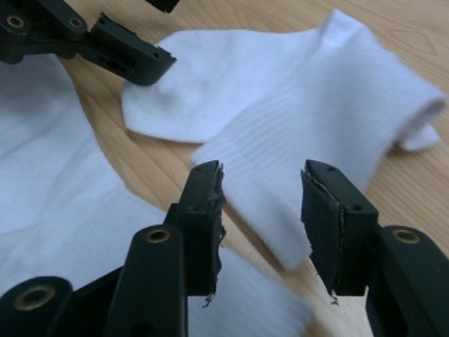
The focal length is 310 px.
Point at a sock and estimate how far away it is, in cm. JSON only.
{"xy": [351, 106], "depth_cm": 13.9}
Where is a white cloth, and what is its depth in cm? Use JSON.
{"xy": [288, 98], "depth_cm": 16.3}
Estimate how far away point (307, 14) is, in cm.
20.3
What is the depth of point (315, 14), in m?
0.203
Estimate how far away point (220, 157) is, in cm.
14.5
